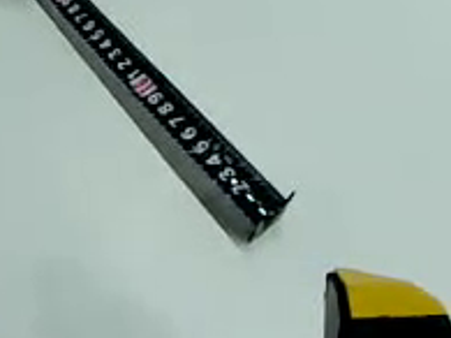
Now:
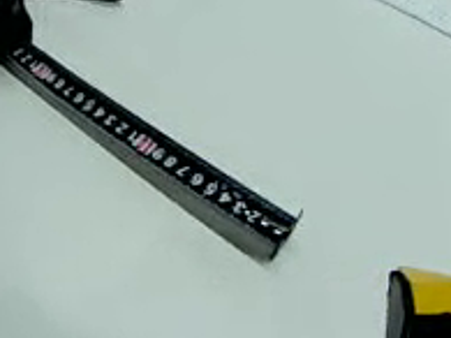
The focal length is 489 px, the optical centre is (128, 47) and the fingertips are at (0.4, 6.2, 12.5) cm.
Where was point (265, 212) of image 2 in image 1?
[254, 185]
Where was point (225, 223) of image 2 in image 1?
[207, 189]
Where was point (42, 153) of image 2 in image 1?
[43, 82]
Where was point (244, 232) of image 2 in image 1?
[224, 204]
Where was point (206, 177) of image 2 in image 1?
[200, 132]
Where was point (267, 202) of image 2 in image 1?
[258, 174]
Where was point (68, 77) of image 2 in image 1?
[83, 3]
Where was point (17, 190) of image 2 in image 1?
[2, 115]
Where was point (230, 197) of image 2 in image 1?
[219, 161]
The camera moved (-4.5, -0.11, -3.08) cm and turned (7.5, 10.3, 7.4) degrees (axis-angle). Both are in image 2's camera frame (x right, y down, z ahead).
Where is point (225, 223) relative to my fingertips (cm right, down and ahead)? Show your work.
Same point in image 1: (207, 189)
Lens distortion: large, but it mostly cancels out here
Corrected for the turn = (207, 189) rotated by (-7.5, -10.3, -7.4) degrees = (142, 252)
Shift in x = 142 - 225 = -83 px
Pixels from centre = 142 - 128 = 14 px
Depth = (focal length · move right - pixels from centre · move ahead) / shift = (489 · (-4.5) - 14 · (-3.08)) / (-83) = (-2200.5 - (-43.12)) / (-83) = -2157.38 / (-83) = 26.0 cm
Right of the camera ≈ 5.5 cm
Down from the camera ≈ 9.9 cm
From the fingertips = (right, down, depth) - fingertips = (5.5, 9.9, 26.0) - (0.4, 6.2, 12.5) = (5.1, 3.7, 13.5) cm
Between the fingers? no
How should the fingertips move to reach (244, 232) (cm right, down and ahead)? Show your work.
Same point in image 1: (224, 204)
Lens distortion: large, but it mostly cancels out here
Corrected for the turn = (224, 204) rotated by (-7.5, -10.3, -7.4) degrees = (162, 265)
Shift in x = 162 - 244 = -82 px
Pixels from centre = 162 - 128 = 34 px
Depth = (focal length · move right - pixels from centre · move ahead) / shift = (489 · (-4.5) - 34 · (-3.08)) / (-82) = (-2200.5 - (-104.72)) / (-82) = -2095.78 / (-82) = 25.6 cm
Right of the camera ≈ 6.5 cm
Down from the camera ≈ 10.4 cm
From the fingertips = (right, down, depth) - fingertips = (6.5, 10.4, 25.6) - (0.4, 6.2, 12.5) = (6.1, 4.2, 13.1) cm
Between the fingers? no
